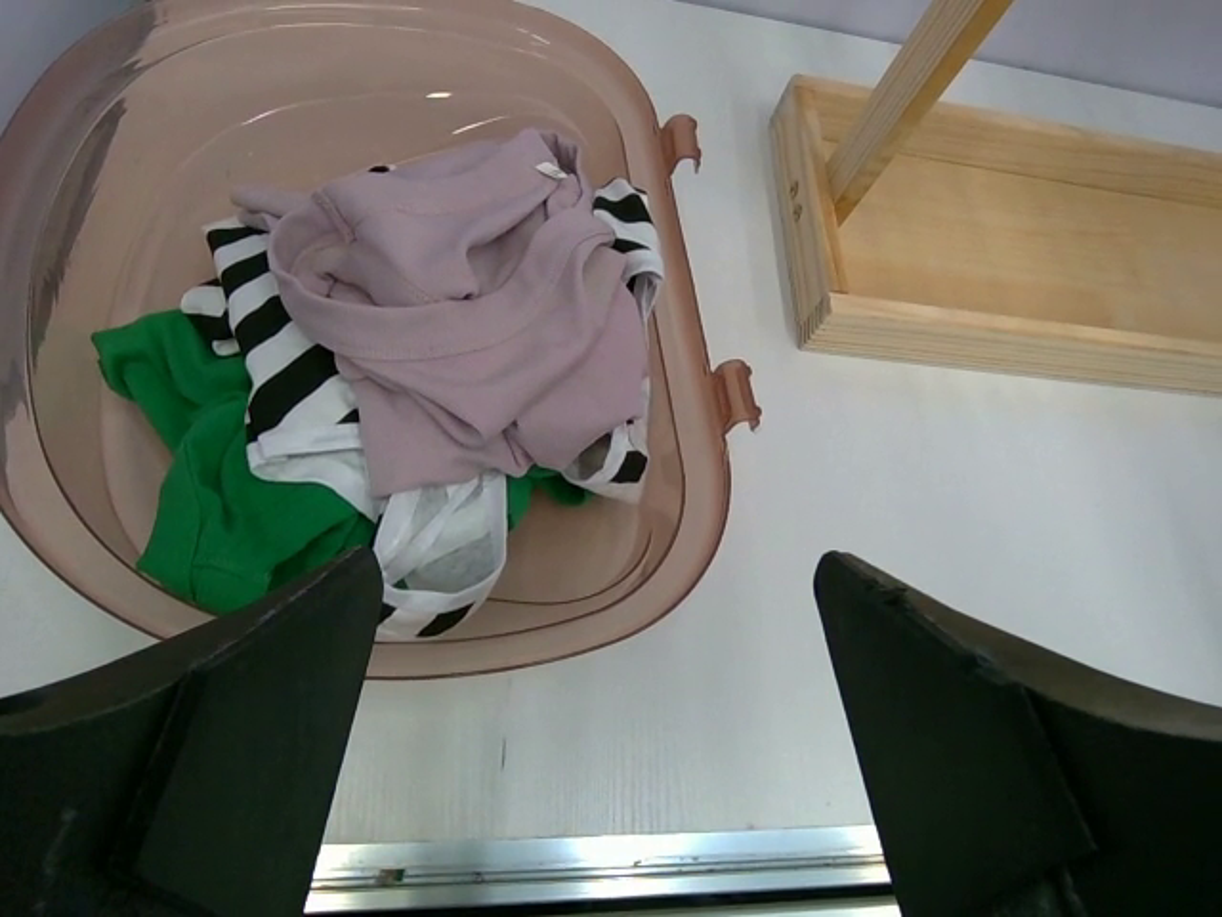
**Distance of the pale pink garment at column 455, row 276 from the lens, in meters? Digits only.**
0.334

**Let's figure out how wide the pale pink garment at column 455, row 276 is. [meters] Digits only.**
0.149

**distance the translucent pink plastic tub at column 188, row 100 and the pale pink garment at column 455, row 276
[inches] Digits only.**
10.1

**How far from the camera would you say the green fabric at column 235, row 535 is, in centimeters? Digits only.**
32.4

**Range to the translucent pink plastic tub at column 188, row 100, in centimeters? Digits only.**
44.5

